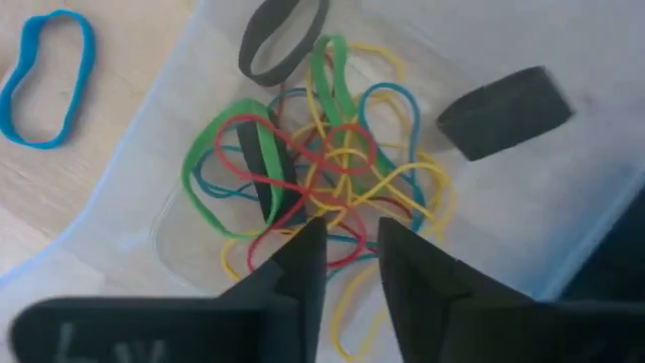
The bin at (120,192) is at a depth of 17.2 cm.
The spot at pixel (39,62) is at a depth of 16.4 cm.
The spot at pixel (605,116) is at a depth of 16.5 cm.
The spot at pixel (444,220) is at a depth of 17.1 cm.
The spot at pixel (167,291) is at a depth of 18.0 cm.
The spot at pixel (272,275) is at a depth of 6.5 cm.
